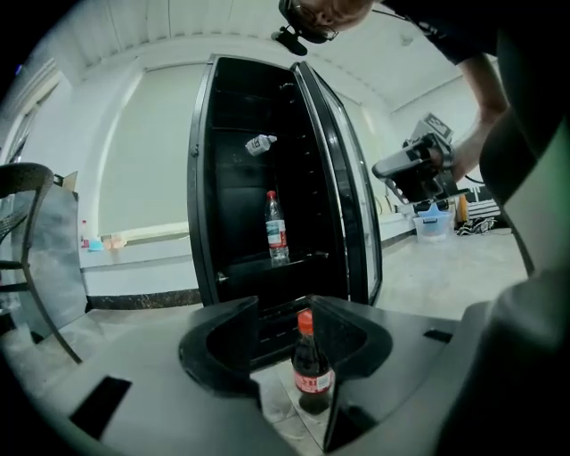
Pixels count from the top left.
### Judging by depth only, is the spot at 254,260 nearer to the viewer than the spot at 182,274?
yes

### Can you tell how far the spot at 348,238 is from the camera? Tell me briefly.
0.334 metres from the camera.

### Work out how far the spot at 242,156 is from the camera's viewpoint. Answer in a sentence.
It's about 0.576 metres away.

